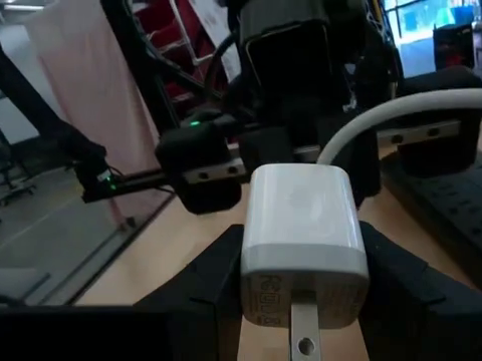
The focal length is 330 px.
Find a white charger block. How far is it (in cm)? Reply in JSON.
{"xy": [304, 252], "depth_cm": 8.0}
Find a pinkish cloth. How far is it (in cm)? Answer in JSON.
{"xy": [81, 59], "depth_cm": 227.1}
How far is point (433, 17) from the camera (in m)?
4.013
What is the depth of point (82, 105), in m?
2.444
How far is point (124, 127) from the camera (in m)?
2.394
